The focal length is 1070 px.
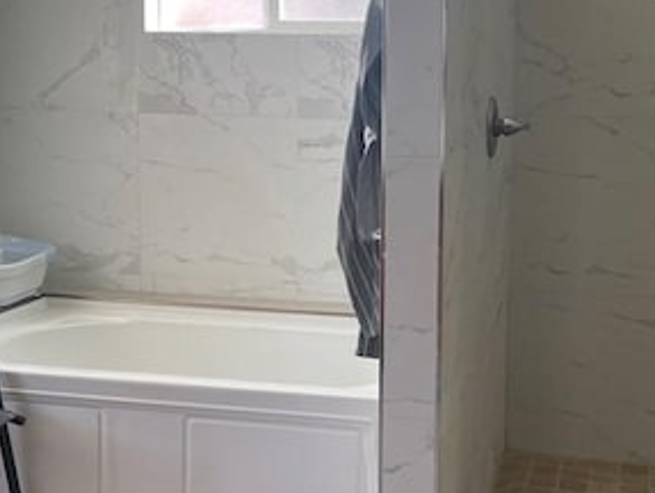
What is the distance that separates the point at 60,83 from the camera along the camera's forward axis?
3741mm

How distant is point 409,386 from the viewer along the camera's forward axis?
223cm

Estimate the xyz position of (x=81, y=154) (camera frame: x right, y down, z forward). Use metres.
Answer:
(-0.85, -0.32, 3.76)

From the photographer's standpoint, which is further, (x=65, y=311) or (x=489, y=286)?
(x=65, y=311)

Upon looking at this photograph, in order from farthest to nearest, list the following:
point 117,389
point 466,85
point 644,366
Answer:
point 644,366 → point 117,389 → point 466,85

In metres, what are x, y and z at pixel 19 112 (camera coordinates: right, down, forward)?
(-1.07, -0.47, 3.80)

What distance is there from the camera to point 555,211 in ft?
11.0

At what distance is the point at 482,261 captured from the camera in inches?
110

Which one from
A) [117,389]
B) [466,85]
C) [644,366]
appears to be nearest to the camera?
[466,85]

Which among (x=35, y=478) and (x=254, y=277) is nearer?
(x=35, y=478)

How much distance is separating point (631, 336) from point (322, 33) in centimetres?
141

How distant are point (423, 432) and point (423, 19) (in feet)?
2.80

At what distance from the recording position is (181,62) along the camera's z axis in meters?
3.61

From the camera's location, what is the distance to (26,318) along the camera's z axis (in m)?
3.54

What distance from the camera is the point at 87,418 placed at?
2906 millimetres

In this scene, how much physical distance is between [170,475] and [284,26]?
60.8 inches

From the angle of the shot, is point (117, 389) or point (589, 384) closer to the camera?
point (117, 389)

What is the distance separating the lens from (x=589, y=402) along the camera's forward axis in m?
3.43

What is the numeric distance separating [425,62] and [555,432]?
176 centimetres

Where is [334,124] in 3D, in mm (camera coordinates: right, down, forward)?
(25, -402, 3504)

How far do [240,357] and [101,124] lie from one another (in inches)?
37.4

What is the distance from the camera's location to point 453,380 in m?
2.38

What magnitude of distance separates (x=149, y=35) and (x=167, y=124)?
1.00 ft
